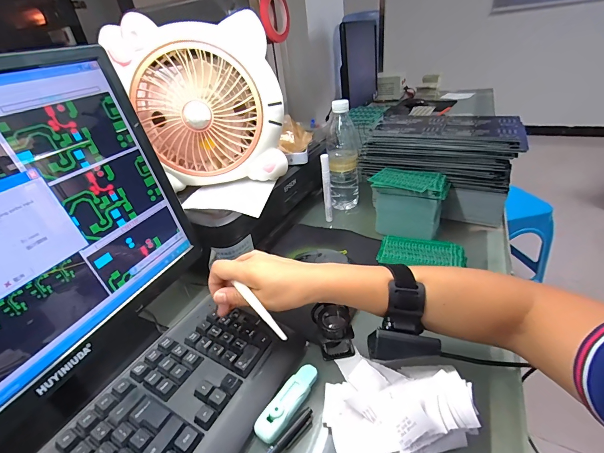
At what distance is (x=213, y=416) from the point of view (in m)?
0.312

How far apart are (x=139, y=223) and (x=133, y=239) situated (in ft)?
0.073

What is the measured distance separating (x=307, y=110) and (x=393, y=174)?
1592 mm

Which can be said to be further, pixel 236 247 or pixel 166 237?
pixel 236 247

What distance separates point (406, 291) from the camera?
315 millimetres

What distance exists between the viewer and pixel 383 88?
5.208 feet

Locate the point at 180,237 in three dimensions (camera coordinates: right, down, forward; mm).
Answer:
(-180, 16, 455)

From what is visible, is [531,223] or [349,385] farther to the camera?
[531,223]

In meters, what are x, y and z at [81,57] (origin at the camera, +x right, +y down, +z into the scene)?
(-0.243, -0.186, 0.339)

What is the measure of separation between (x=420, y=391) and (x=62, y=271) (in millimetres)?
389

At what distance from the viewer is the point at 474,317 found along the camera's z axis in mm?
301

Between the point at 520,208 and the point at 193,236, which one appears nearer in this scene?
the point at 193,236

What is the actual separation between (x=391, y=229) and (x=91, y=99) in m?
0.493

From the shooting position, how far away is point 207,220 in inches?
18.56

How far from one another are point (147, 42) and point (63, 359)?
418 millimetres

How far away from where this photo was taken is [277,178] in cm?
56.1

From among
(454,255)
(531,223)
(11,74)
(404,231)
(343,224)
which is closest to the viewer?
(11,74)

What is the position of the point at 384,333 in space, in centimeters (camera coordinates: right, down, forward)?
(8.6, 11.1, 32.0)

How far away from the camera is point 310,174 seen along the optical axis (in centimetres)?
71.0

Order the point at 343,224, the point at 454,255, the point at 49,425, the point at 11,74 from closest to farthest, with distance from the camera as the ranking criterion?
the point at 11,74
the point at 49,425
the point at 454,255
the point at 343,224

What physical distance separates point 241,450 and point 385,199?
1.406 ft

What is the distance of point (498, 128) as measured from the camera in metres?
0.542

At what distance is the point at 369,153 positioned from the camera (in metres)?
0.621
